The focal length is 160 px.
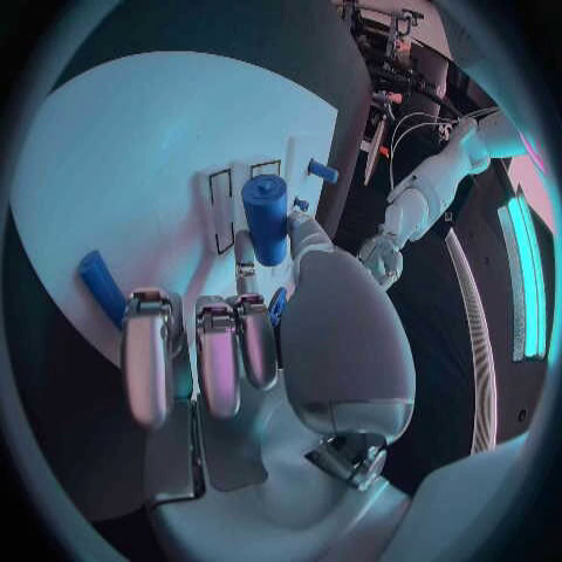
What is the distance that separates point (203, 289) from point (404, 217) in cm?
38.3

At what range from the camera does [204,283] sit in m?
0.14

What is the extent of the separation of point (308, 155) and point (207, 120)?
0.535 feet

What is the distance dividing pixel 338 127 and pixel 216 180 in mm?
309

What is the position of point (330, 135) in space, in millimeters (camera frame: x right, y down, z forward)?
(99, -216, 235)

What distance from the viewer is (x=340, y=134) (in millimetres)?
276

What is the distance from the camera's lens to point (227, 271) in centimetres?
16.4

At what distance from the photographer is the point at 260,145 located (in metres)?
0.12

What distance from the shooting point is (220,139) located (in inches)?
3.64

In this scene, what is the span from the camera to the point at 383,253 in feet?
1.01

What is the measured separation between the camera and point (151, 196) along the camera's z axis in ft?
0.23

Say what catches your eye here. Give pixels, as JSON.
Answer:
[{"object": "blue cylinder", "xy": [266, 216]}]

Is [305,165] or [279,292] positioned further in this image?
[279,292]

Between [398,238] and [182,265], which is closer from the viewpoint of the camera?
[182,265]

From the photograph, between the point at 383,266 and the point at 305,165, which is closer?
the point at 305,165

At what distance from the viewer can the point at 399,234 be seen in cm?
27.7

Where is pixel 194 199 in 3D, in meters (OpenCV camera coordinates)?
(-0.059, -0.046, 0.098)

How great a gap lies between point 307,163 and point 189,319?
222 mm
